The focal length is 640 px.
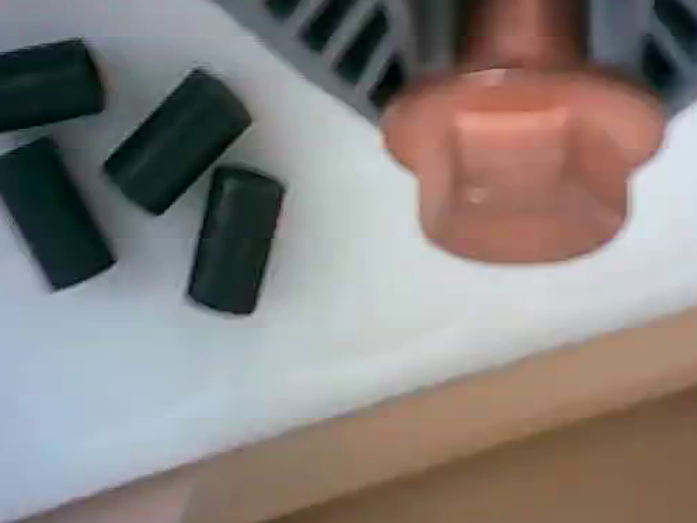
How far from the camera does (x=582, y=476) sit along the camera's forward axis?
0.301 m

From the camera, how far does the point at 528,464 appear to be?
0.989ft

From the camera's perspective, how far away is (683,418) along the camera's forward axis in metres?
0.308

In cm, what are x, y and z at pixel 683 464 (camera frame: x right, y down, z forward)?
(15.8, 9.6, 30.3)

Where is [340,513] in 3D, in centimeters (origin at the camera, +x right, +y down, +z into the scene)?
(-0.4, 11.7, 29.4)

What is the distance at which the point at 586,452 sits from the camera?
303mm

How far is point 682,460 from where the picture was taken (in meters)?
0.303

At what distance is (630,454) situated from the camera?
303mm

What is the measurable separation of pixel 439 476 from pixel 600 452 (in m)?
0.078

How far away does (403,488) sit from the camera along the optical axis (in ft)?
0.976

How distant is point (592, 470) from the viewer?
30.2 centimetres

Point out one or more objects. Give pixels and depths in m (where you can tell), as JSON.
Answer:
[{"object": "copper bolt", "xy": [518, 163]}, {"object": "cardboard box", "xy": [536, 509], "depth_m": 0.297}, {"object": "sleeves", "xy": [173, 142]}]
